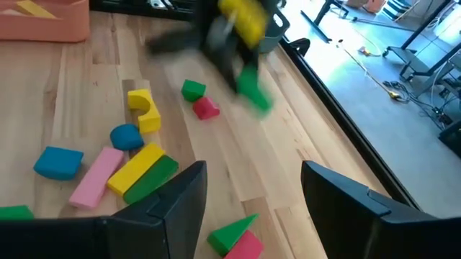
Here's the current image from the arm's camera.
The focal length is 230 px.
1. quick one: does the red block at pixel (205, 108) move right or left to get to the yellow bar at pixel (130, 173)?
left
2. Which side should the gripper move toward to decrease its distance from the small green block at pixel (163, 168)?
left
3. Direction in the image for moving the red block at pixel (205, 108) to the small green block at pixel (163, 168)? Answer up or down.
down
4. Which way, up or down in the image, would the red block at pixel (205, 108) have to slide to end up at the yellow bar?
down
